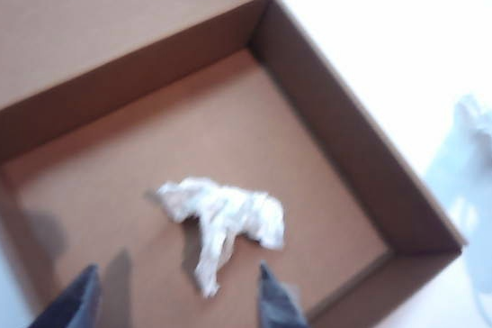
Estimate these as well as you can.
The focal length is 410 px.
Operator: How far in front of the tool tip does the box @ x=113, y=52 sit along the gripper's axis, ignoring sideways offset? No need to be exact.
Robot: 15 cm
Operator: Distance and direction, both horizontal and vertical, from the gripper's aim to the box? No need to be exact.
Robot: left by 5 cm and up by 0 cm
